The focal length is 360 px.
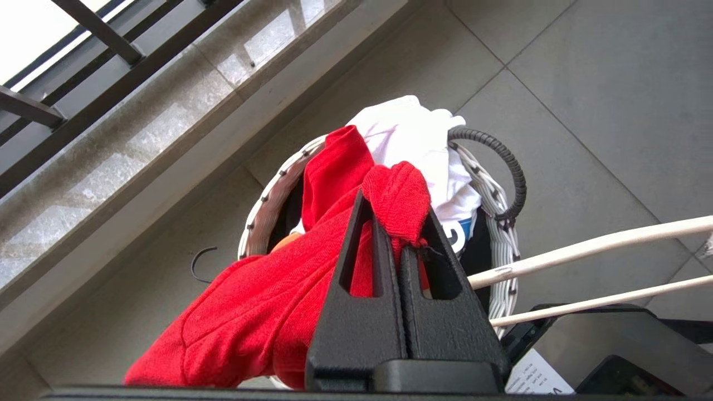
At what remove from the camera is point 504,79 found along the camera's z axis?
33.30 inches

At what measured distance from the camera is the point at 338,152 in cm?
41.5

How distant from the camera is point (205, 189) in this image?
780mm

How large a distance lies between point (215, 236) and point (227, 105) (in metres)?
0.35

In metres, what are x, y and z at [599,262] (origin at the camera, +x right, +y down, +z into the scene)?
(0.553, 0.127, 0.815)

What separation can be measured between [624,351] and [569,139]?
478 millimetres

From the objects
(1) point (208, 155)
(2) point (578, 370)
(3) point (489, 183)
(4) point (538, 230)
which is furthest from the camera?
(4) point (538, 230)

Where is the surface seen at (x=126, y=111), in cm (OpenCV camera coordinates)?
(-33.9, -14.0, 53.0)

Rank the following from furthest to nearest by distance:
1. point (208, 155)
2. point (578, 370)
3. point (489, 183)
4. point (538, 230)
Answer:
point (538, 230), point (208, 155), point (578, 370), point (489, 183)

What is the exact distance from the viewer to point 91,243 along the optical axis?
1.939 ft

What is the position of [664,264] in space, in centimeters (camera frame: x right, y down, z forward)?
(70.8, 13.5, 82.3)

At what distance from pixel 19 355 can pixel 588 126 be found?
1347mm

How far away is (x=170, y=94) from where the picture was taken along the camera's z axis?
1.754ft

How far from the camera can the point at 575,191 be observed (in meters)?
0.83

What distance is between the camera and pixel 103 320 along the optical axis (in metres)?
0.77

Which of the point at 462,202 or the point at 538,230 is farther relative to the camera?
the point at 538,230

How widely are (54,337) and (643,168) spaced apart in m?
1.37

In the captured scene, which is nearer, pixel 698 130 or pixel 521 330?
pixel 521 330

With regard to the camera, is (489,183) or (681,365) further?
(681,365)

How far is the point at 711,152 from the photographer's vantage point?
848 millimetres

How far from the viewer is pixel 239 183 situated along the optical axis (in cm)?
80.8

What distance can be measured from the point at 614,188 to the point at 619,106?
0.643 feet

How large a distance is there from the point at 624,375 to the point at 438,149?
0.46m
